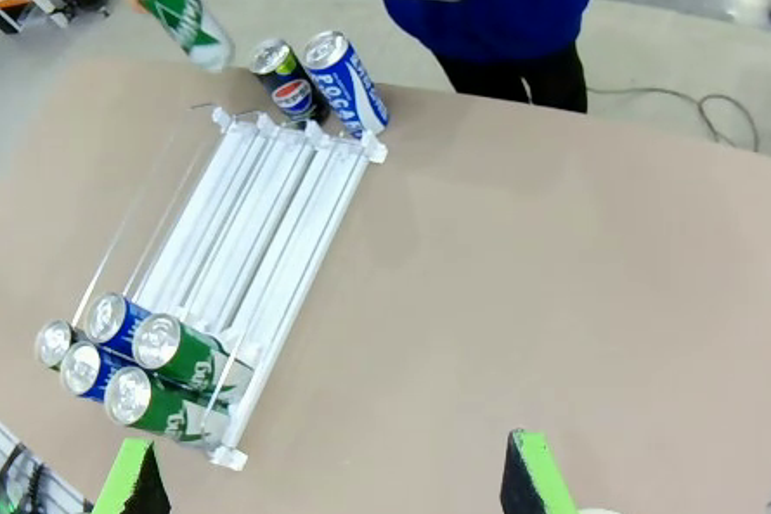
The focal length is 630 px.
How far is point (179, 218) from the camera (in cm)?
78.0
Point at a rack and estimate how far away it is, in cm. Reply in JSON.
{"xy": [229, 265], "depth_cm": 70.8}
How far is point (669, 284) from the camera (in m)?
0.520
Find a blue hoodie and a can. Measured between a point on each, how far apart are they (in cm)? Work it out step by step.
Blue hoodie: pixel (525, 14), depth ≈ 85.3 cm
Can: pixel (333, 63), depth ≈ 61.3 cm
Difference across the image ≈ 31.5 cm
Depth difference = 85.3 - 61.3 = 24.0 cm
Total distance = √(difference across the image² + depth difference²) = √(31.5² + 24.0²) = 39.6 cm
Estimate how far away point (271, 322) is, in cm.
65.3
